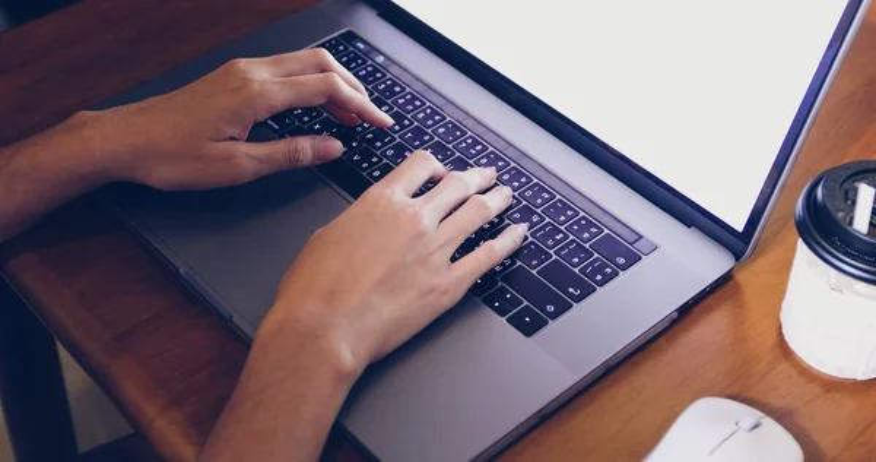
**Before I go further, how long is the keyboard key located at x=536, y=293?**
about 4.0 centimetres

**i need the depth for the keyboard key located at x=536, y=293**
about 84.5 centimetres

